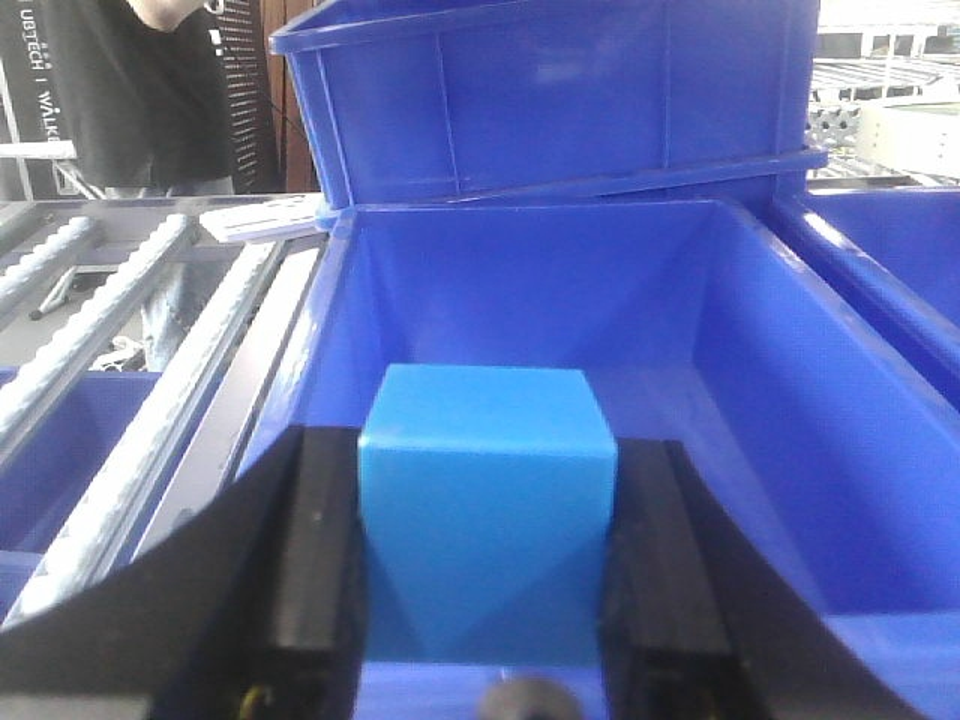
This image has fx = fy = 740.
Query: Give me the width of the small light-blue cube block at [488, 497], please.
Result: About 3.3 cm.
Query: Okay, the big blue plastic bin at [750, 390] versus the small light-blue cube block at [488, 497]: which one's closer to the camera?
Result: the small light-blue cube block
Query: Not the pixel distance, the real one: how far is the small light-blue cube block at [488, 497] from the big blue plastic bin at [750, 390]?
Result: That's roughly 53.9 cm.
